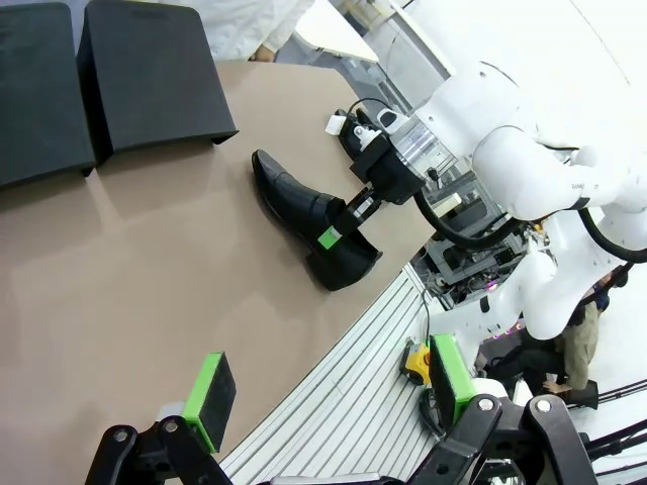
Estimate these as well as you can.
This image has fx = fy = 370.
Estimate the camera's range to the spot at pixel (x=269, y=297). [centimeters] It's 52.8cm away.
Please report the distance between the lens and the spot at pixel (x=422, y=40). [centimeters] It's 339.9cm away.
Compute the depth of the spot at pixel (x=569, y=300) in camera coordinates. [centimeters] Roughly 70.1cm.
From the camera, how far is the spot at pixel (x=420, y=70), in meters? 3.658m or so.
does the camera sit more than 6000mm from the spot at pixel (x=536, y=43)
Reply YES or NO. NO
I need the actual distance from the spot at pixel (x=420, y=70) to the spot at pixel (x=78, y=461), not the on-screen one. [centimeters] Roughly 424.9cm in a straight line.
